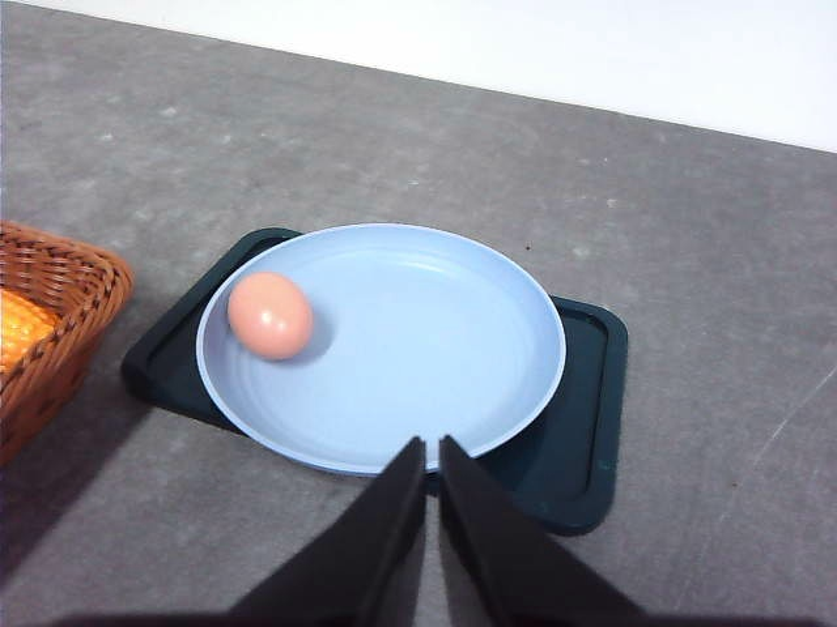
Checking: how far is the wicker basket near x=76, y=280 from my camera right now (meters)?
0.306 m.

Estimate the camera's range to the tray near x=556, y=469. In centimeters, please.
29.4 cm.

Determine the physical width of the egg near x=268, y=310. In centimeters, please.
4.2 cm.

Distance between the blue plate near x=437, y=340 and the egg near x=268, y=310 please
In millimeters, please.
99 mm.

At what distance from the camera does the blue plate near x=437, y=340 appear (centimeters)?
34.8 cm.

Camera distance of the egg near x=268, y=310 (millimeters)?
307 mm.

